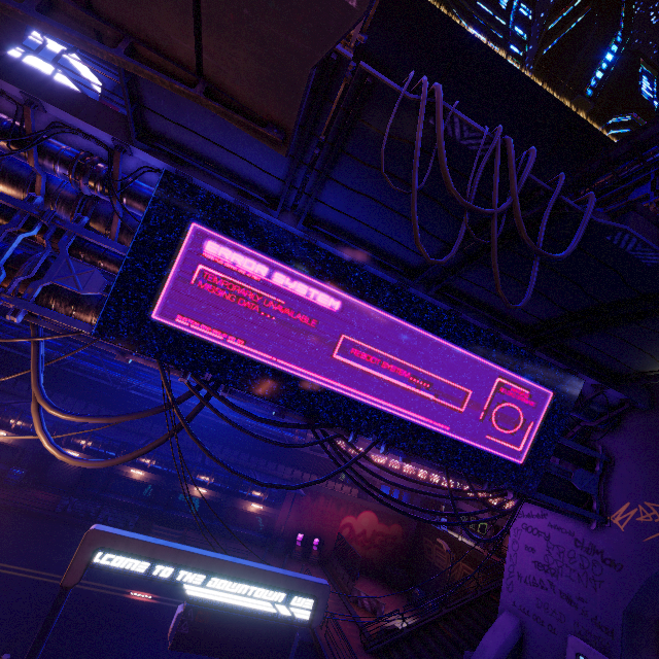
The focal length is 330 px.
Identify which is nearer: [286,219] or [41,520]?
[286,219]

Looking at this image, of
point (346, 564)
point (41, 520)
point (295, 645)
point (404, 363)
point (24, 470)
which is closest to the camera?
point (295, 645)

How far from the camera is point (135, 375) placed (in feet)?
89.9

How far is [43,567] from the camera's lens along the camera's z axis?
54.5 ft

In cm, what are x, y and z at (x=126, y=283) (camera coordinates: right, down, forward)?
(-490, -110, 793)

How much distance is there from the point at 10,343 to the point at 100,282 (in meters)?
24.2

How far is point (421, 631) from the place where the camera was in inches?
780

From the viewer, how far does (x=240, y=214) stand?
8.32 meters

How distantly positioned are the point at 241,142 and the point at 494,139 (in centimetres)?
520

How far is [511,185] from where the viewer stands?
524 cm

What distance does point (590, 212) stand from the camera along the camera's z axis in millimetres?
5777

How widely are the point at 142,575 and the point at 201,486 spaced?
24.2 meters

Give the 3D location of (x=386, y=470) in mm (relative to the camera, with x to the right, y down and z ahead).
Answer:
(1940, 4772, 11188)

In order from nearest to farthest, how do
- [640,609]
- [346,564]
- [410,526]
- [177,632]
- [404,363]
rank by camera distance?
[177,632]
[404,363]
[640,609]
[346,564]
[410,526]

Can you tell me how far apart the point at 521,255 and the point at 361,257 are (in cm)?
397

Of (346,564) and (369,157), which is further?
(346,564)

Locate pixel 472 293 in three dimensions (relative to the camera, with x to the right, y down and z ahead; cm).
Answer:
(426, -106, 984)

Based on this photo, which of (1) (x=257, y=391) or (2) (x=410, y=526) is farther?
(2) (x=410, y=526)

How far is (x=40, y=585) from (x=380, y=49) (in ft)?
243

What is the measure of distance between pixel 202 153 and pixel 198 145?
0.68ft

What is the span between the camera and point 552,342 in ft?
33.7

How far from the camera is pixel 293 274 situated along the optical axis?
8742mm

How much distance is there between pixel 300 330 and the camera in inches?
351
